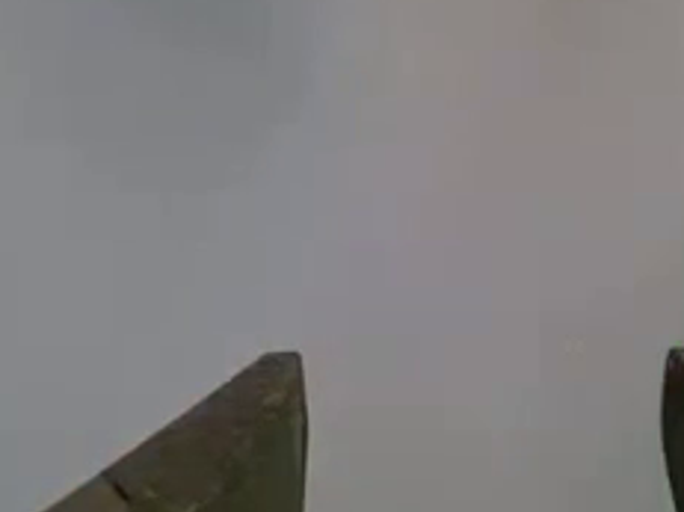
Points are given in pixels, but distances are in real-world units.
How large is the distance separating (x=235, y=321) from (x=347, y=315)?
0.026 m

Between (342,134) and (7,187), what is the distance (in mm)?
86

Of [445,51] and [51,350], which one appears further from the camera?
[445,51]

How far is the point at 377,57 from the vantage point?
28.5 cm

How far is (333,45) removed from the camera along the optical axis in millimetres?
286

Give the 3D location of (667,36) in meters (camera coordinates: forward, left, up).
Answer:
(0.317, -0.109, 0.073)

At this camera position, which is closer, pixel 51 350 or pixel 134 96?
pixel 51 350

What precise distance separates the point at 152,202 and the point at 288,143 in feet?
0.135

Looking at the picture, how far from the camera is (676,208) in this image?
0.264 metres

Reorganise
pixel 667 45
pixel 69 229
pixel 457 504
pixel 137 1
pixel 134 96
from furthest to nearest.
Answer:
pixel 667 45 → pixel 137 1 → pixel 134 96 → pixel 69 229 → pixel 457 504

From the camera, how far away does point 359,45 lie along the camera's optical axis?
28.8cm

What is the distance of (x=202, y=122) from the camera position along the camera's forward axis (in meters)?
0.257

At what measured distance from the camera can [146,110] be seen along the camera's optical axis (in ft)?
0.842

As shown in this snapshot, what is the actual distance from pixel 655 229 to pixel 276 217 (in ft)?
0.337

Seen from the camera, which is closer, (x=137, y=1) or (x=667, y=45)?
(x=137, y=1)

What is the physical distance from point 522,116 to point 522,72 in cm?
2.1

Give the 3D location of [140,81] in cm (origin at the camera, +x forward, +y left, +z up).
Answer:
(26.3, 5.4, 4.7)

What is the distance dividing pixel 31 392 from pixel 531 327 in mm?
113

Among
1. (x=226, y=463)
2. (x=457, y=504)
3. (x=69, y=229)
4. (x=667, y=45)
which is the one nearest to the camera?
(x=226, y=463)

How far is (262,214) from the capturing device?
0.240m

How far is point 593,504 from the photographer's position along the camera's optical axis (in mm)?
202

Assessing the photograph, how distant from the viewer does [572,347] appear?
22.8 cm

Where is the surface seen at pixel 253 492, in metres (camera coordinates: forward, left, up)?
(0.081, 0.007, -0.020)
